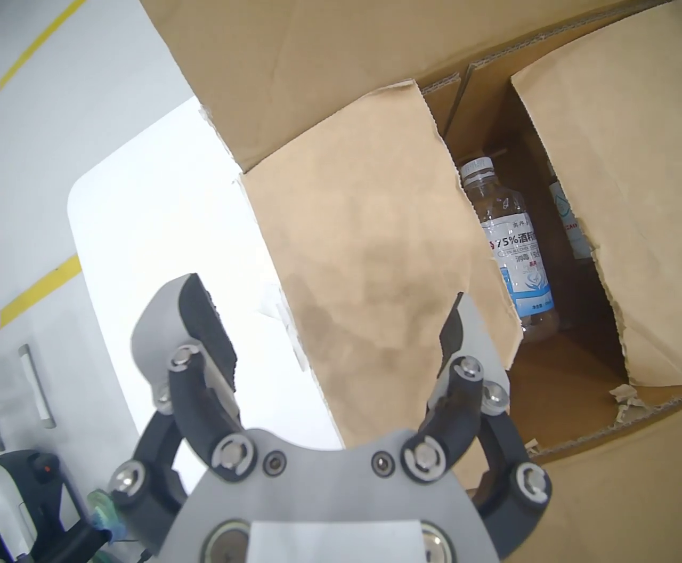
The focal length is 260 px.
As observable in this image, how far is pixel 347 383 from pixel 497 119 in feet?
0.85

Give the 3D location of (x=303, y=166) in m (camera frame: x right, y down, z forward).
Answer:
(-0.018, -0.073, 0.159)

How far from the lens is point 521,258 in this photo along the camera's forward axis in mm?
223

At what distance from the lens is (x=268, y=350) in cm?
34.3

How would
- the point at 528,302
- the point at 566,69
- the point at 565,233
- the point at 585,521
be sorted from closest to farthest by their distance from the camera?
1. the point at 585,521
2. the point at 566,69
3. the point at 528,302
4. the point at 565,233

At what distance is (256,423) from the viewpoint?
349 millimetres

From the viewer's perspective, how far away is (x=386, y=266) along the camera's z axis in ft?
0.50

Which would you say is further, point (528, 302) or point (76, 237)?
point (76, 237)

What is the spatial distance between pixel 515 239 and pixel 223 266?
13.47 inches

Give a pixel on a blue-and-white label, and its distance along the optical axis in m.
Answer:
[512, 251], 0.225 m

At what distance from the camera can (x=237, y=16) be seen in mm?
128

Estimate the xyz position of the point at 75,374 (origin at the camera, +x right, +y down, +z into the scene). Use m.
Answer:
(-1.277, 0.453, 1.182)

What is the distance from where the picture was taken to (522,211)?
0.23 meters

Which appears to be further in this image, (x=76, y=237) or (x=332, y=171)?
(x=76, y=237)

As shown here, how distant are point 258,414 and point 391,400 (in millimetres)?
263

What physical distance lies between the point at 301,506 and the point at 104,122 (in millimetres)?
1719

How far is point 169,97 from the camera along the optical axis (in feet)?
3.44

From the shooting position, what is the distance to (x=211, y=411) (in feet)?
0.23
